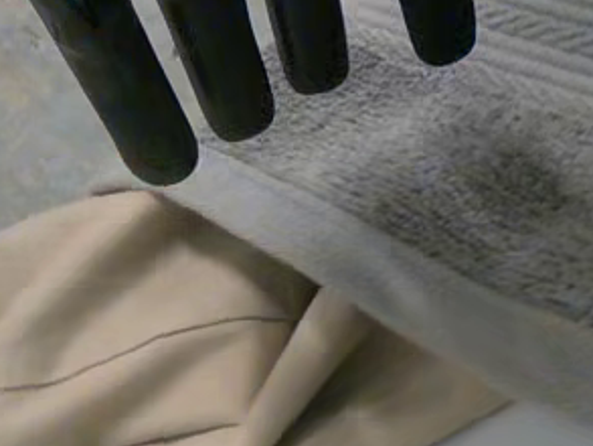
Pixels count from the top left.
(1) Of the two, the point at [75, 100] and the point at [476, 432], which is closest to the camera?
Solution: the point at [476, 432]
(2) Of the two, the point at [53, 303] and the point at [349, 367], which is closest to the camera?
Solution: the point at [349, 367]
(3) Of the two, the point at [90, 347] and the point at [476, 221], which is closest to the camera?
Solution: the point at [476, 221]
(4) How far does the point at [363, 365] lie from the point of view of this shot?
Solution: That's 8.1 in.
